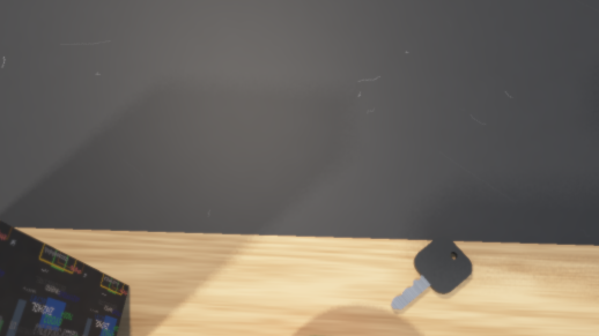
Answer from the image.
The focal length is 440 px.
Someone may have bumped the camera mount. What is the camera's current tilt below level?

about 64 degrees

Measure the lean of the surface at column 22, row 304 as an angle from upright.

about 0 degrees

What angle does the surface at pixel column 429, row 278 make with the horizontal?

about 4 degrees

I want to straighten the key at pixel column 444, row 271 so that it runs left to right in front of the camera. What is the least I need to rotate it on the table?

about 37 degrees

